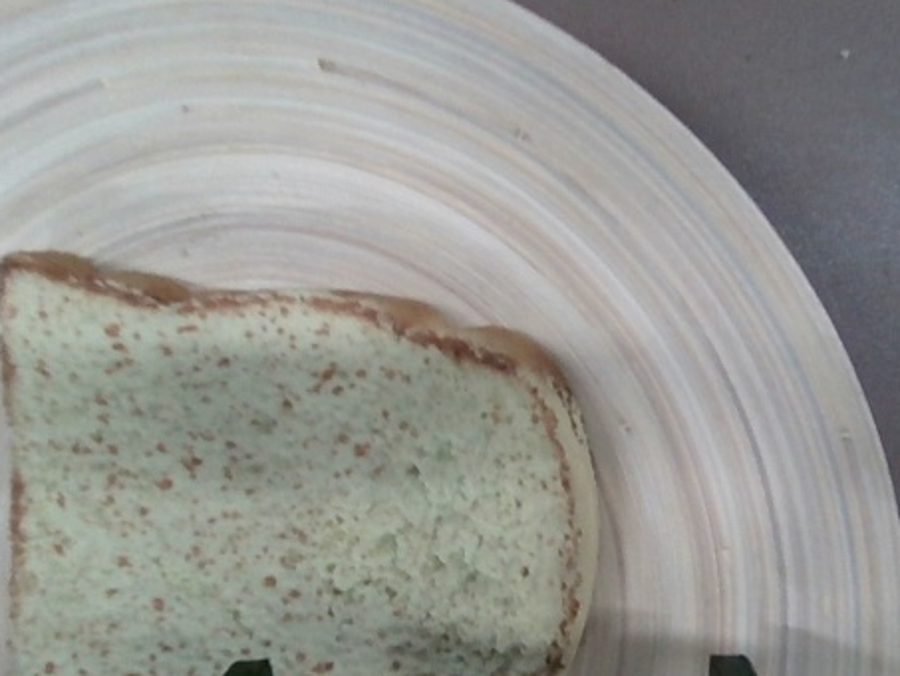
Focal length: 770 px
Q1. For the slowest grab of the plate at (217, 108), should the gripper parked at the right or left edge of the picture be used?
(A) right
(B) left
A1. A

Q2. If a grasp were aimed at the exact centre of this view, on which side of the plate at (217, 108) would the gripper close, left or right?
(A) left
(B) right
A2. B

